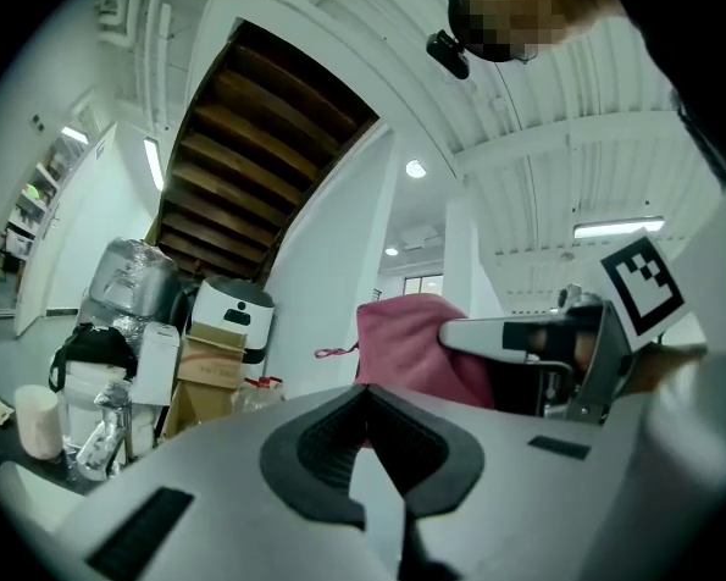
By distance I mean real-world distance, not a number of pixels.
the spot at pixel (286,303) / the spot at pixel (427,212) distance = 18.5 feet.
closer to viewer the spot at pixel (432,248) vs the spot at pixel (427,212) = The spot at pixel (427,212).
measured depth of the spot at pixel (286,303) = 4.6 feet.
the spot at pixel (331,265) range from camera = 3.5 feet.
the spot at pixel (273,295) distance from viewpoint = 5.7 feet.
